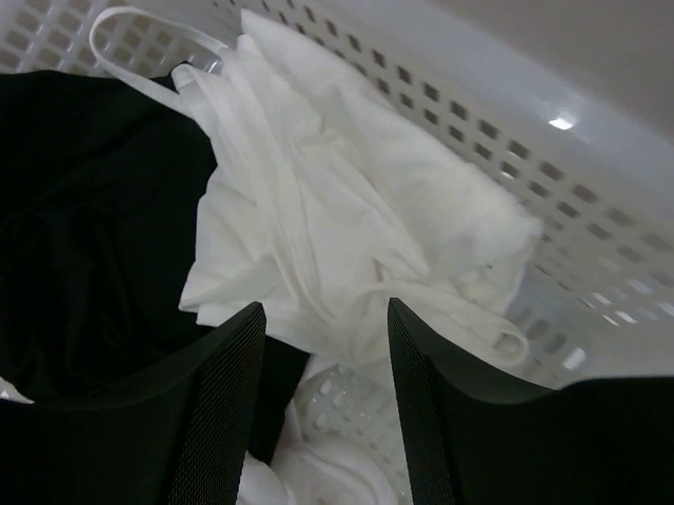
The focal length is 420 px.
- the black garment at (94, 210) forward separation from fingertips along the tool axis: 6.2 centimetres.
